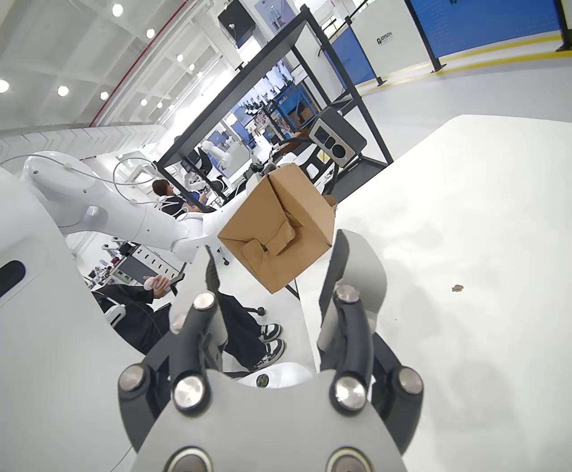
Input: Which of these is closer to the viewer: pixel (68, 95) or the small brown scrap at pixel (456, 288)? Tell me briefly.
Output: Pretty sure it's the small brown scrap at pixel (456, 288).
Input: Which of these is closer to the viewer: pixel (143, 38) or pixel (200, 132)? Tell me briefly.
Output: Pretty sure it's pixel (200, 132).
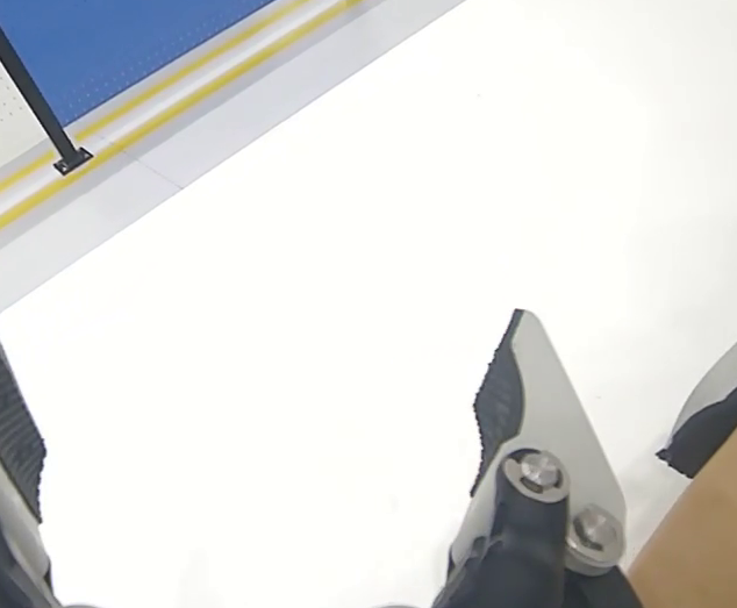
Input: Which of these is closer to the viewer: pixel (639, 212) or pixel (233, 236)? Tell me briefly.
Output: Pretty sure it's pixel (639, 212).
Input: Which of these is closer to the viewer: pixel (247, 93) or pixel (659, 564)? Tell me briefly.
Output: Pretty sure it's pixel (659, 564).
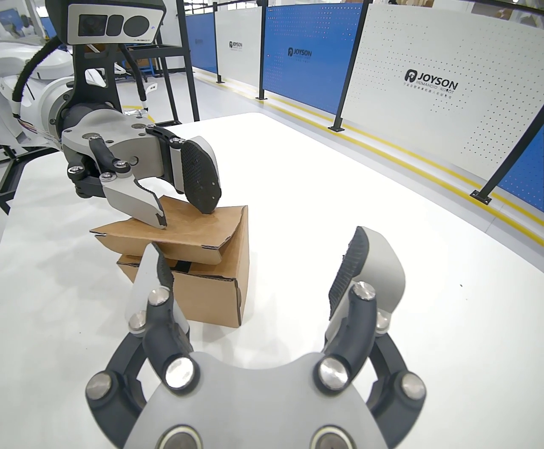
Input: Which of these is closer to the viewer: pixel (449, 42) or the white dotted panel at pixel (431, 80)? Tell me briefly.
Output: Pretty sure it's pixel (449, 42).
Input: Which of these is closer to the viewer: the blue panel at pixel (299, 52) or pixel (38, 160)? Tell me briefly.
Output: Pretty sure it's pixel (38, 160).
